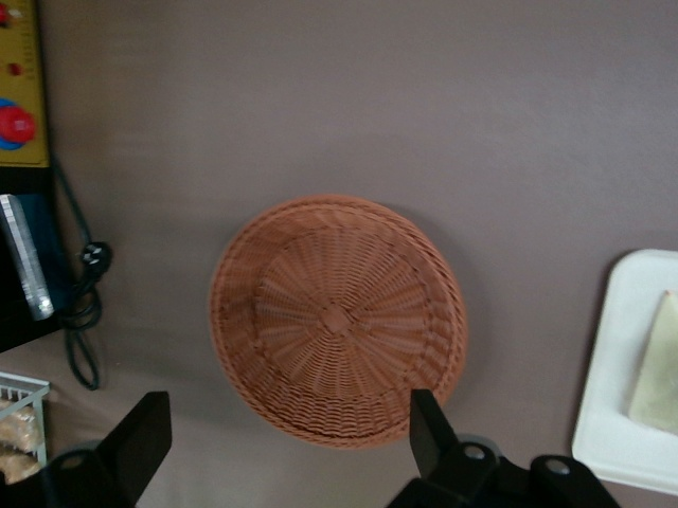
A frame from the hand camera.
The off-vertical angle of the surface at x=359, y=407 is 44°.
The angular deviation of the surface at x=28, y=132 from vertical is 17°.
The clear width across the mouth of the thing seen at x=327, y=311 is 27.3 centimeters.
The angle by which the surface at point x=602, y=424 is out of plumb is 87°.
